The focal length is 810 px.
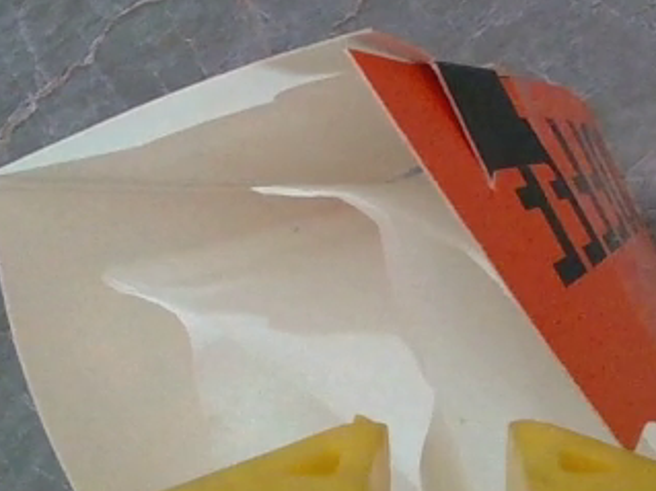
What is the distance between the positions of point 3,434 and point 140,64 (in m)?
0.116

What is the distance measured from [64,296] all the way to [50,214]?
11 millimetres

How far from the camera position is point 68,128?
25.1 centimetres

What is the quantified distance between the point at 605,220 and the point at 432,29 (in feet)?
0.307

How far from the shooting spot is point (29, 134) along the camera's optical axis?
25.6 centimetres

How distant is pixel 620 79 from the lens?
0.626ft

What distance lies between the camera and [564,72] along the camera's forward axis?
0.196 metres

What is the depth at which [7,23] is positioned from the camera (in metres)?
0.260

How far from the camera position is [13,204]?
0.107m

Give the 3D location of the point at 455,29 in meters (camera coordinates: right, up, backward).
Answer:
(0.034, 0.057, -0.207)

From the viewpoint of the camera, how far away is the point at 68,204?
11.1cm

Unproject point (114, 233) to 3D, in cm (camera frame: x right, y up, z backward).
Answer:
(-2.9, 0.2, -11.8)

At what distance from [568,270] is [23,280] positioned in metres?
0.069

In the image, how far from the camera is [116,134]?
0.100m

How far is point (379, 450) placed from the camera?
0.085 metres

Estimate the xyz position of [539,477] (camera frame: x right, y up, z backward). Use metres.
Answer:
(0.020, -0.022, -0.077)
